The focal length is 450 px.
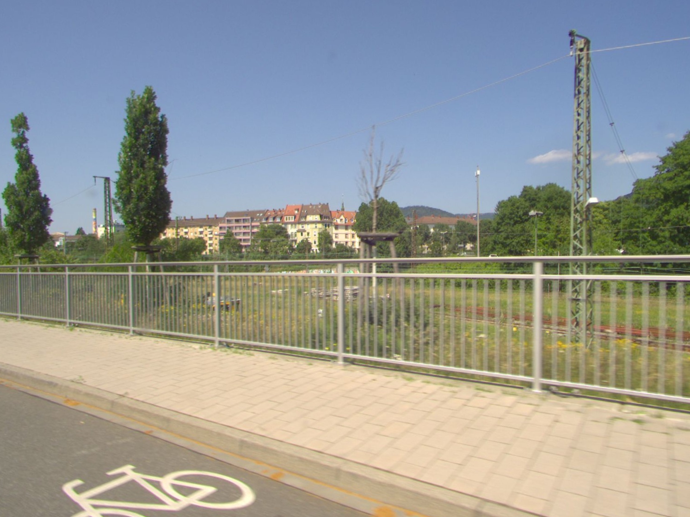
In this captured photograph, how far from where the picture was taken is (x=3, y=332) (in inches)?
371

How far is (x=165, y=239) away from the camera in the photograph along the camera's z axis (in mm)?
13346

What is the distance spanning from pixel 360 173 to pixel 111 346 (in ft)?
16.0

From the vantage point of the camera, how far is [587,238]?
17.1 metres

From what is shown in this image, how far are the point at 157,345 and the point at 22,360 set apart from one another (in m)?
1.76

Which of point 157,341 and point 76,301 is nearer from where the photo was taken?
point 157,341

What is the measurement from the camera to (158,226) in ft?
39.9

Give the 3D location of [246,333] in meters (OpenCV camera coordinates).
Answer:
(-1.75, 1.29, 8.24)

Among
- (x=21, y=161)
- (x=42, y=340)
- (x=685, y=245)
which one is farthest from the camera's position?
(x=685, y=245)

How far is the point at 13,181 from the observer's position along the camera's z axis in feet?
52.0

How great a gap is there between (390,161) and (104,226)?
157 ft

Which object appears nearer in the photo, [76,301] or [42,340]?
[42,340]

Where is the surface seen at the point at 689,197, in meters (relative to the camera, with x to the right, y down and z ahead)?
(51.11, -8.64, 64.37)

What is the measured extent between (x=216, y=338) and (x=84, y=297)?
3.68 metres

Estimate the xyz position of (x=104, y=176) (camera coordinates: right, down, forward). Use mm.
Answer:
(-24866, -8215, 48780)

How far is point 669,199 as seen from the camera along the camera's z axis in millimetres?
69069

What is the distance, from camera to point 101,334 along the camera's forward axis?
8.86 metres

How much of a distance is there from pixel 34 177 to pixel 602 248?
8038 centimetres

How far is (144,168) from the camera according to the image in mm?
12045

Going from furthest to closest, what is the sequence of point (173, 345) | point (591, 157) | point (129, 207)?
1. point (591, 157)
2. point (129, 207)
3. point (173, 345)

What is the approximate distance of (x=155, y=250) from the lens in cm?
1206

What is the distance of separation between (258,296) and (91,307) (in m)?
4.91
